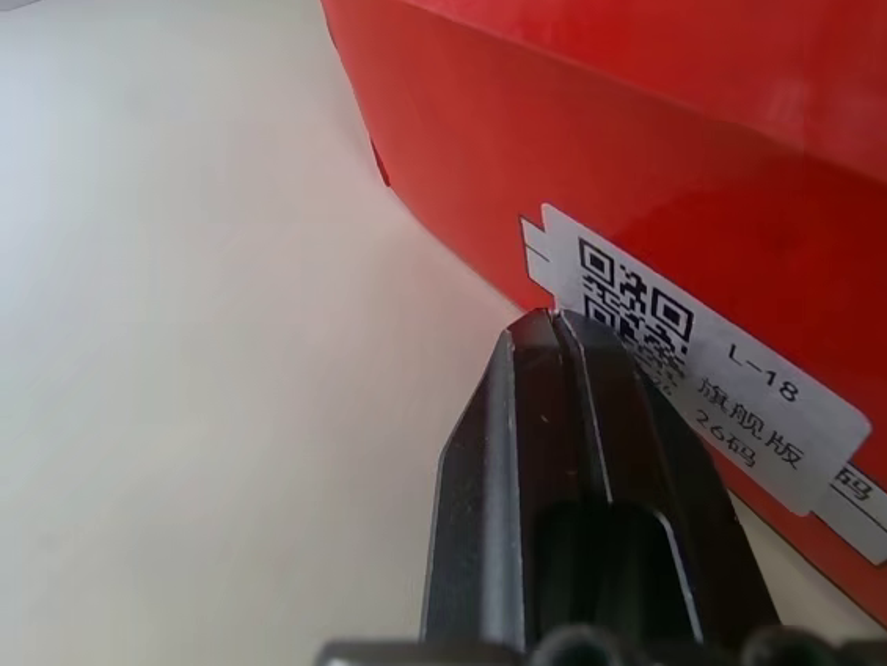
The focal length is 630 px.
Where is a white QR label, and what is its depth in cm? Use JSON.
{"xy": [738, 395], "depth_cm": 8.1}
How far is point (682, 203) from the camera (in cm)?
6.8
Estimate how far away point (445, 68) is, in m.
0.090
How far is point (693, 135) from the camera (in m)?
0.061
